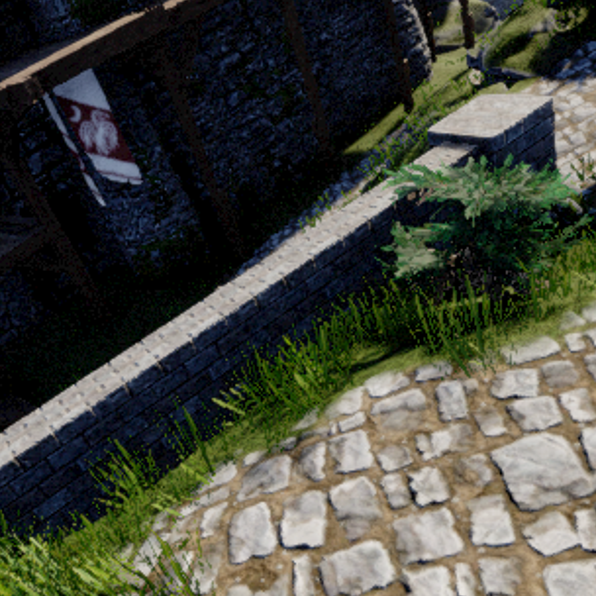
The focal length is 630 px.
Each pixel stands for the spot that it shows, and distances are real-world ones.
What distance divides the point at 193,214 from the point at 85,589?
14.4 m

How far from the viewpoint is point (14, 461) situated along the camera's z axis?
508cm

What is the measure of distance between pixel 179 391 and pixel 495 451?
318 centimetres

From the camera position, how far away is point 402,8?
22089mm

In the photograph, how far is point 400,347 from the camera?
206 inches

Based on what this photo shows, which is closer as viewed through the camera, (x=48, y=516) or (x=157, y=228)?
(x=48, y=516)

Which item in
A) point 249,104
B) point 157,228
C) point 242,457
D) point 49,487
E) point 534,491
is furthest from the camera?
point 249,104

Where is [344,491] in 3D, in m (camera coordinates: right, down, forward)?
(0.27, 1.18, 3.73)

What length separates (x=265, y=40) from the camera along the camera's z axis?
19.3 m

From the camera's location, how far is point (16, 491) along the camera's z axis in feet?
16.9

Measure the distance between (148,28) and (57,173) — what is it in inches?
250

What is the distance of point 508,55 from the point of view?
48.3ft

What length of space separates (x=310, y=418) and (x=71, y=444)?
230 cm

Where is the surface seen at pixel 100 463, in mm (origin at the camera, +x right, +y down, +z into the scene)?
(-1849, 1557, 5580)

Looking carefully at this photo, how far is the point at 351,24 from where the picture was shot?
21.2 metres

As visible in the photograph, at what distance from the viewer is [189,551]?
3.71m

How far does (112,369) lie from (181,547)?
2699 millimetres

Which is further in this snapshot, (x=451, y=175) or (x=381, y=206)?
(x=381, y=206)

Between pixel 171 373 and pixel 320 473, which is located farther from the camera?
pixel 171 373

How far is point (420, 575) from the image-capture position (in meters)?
3.13

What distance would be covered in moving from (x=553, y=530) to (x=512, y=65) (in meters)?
13.1

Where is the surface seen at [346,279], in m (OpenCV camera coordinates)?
(0.48, -0.16, 6.73)

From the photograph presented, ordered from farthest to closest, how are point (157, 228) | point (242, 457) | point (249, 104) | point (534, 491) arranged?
point (249, 104) → point (157, 228) → point (242, 457) → point (534, 491)
